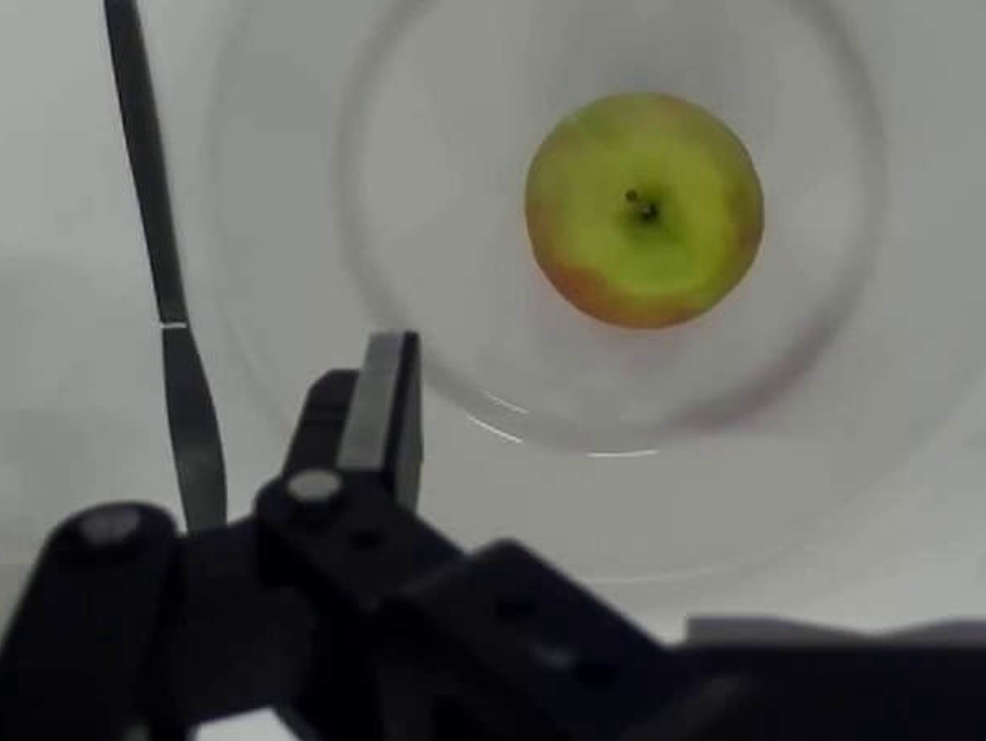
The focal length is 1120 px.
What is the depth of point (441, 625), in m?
0.088
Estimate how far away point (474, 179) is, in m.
0.366
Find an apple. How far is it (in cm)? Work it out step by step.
Pixel: (642, 189)
Opposite edges: (524, 210), (762, 210)
Apparent size = 762 − 524 = 238 px
Real size ≈ 6.5 cm
Depth = focal length × real size ÷ apparent size = 1120 × 6.5 ÷ 238 = 30.6 cm
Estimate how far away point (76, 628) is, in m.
0.093
